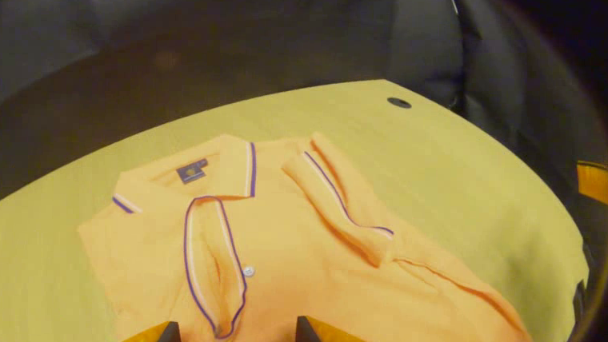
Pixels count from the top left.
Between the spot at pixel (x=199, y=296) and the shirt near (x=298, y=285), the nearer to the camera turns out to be the spot at pixel (x=199, y=296).
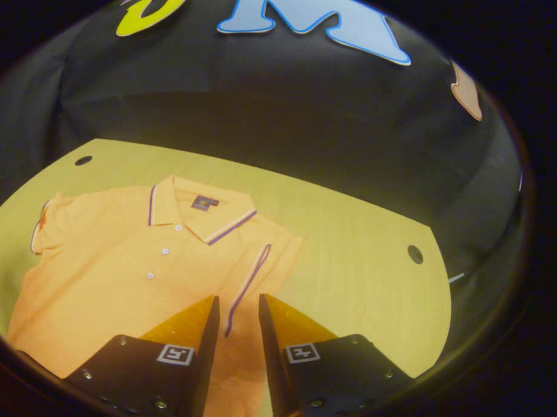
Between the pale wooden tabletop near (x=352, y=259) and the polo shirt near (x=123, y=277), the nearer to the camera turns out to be the polo shirt.
